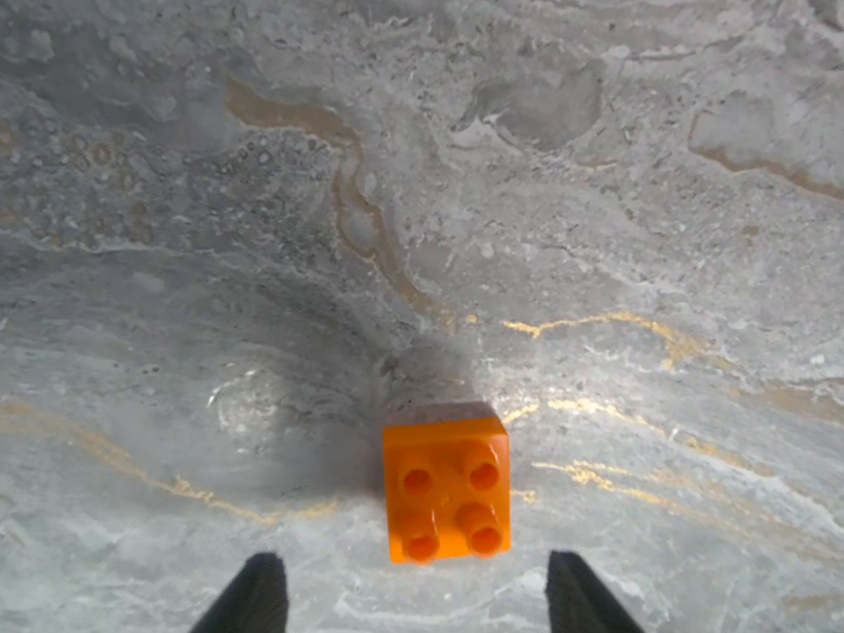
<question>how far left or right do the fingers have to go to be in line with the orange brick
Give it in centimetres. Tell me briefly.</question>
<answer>Looks like 0.7 cm right.</answer>
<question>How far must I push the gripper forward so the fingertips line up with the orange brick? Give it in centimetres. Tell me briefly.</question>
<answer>That'd be 3.1 cm.</answer>
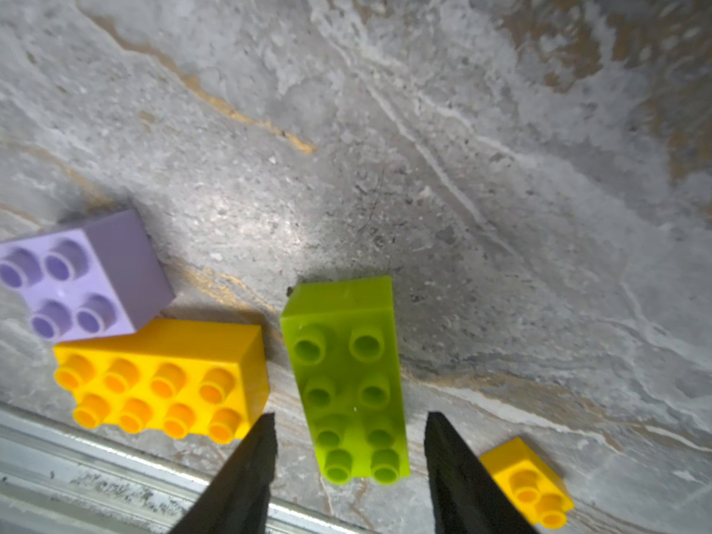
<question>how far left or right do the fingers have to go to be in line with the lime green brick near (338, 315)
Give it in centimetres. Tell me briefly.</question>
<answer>Looks like 0.5 cm left.</answer>
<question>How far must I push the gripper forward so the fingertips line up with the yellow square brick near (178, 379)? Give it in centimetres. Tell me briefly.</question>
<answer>That'd be 0.6 cm.</answer>
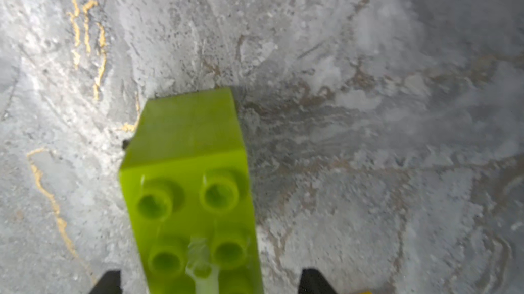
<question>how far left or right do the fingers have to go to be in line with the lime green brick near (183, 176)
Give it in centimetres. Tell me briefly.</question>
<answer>Looks like 0.8 cm left.</answer>
